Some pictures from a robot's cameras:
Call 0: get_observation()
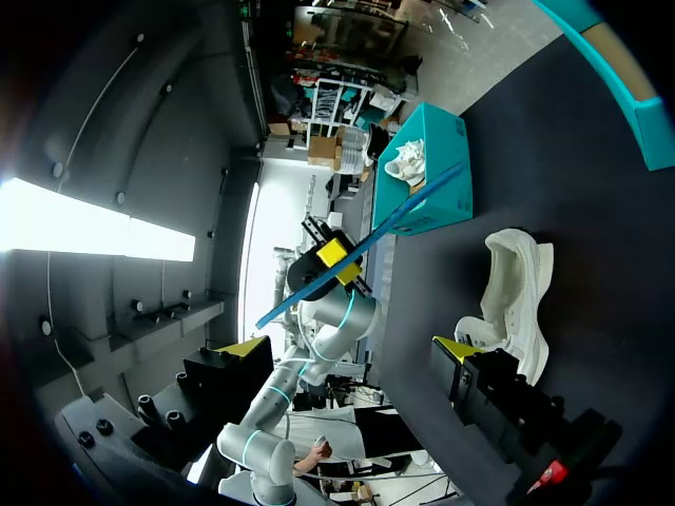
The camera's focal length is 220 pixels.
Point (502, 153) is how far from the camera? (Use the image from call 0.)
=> 0.36 metres.
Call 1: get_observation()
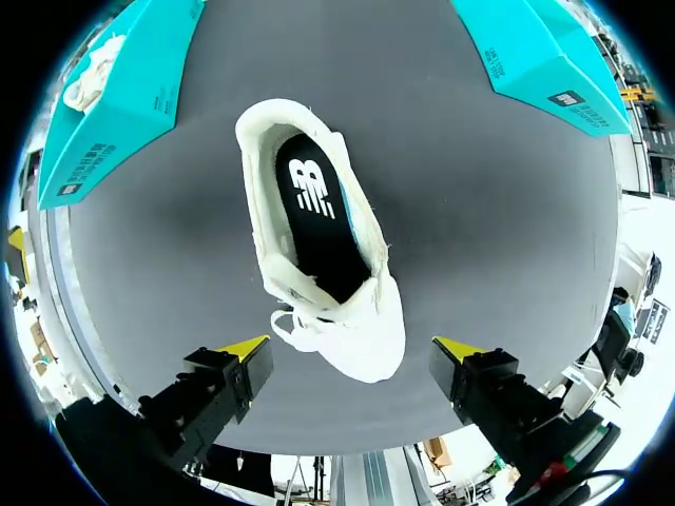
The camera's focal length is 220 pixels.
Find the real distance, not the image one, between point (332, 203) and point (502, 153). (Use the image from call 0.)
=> 4.52 metres.
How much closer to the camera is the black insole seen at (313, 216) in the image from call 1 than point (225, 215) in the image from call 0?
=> 4.19 metres.
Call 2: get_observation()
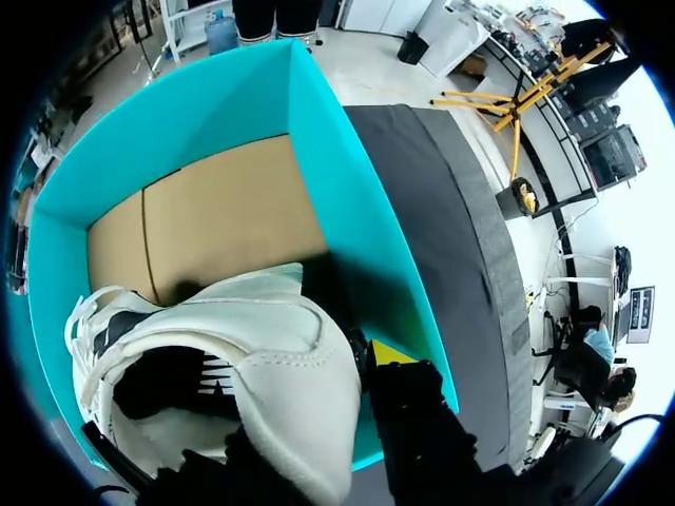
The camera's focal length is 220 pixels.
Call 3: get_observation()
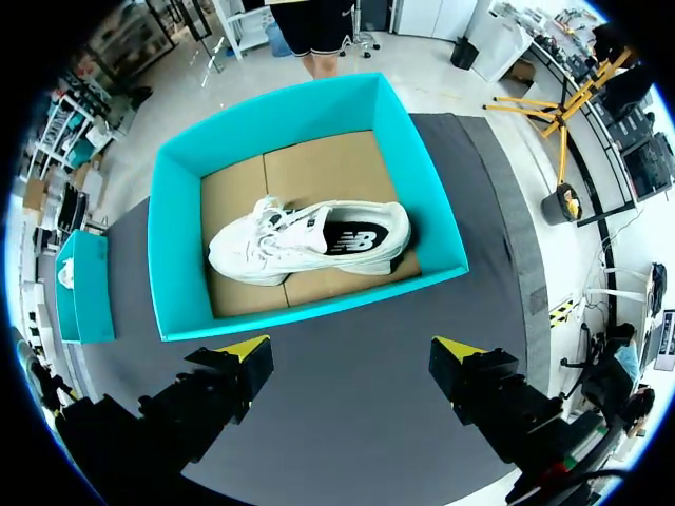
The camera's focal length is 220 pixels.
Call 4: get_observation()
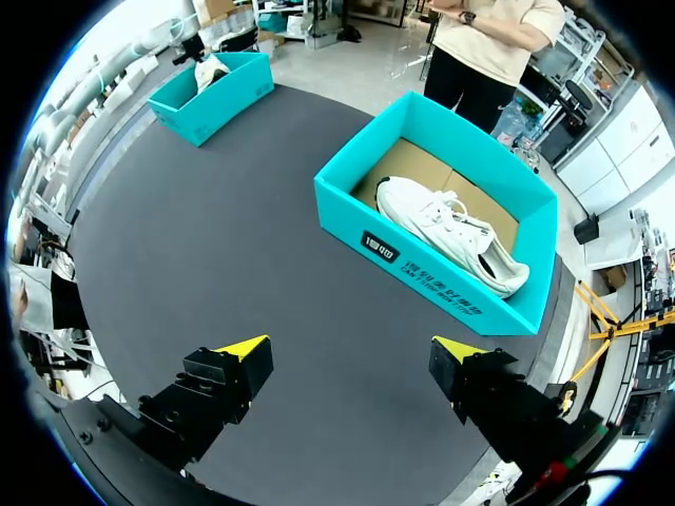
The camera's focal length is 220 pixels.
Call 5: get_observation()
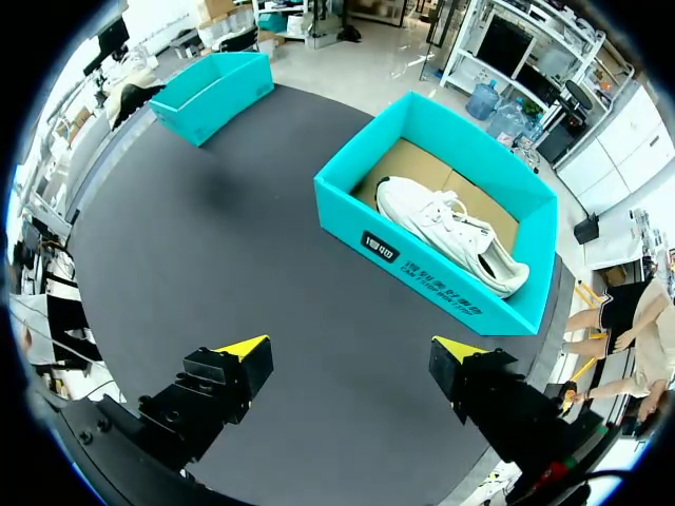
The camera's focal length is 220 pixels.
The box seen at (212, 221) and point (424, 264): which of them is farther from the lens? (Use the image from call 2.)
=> Point (424, 264).
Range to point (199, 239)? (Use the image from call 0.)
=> 3.71 metres.
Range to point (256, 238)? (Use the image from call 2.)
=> 0.21 metres.
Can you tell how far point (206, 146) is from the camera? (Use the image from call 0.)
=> 3.11 metres.
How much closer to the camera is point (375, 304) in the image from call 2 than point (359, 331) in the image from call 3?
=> 0.17 metres.
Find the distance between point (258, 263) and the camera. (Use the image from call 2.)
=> 0.21 metres.
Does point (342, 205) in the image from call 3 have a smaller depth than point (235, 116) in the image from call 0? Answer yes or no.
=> Yes.
